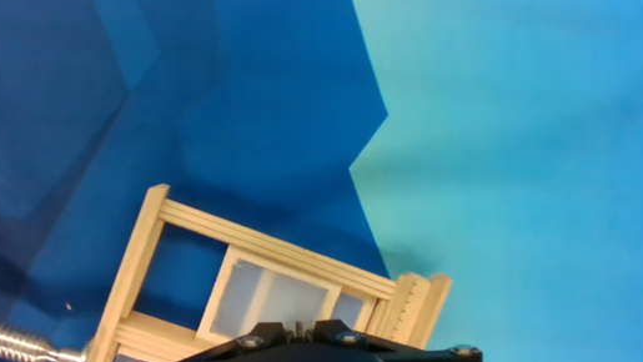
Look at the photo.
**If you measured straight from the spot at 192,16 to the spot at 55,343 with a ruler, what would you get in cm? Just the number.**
17.5

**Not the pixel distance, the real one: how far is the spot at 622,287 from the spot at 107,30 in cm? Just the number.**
28.9

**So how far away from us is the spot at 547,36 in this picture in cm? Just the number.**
27.8

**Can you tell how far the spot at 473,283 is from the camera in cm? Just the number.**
29.4

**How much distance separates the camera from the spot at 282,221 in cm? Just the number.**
28.1

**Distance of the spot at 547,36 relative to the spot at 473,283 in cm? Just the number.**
12.8

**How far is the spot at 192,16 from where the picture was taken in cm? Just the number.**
26.4

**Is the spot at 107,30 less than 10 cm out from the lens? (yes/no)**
no

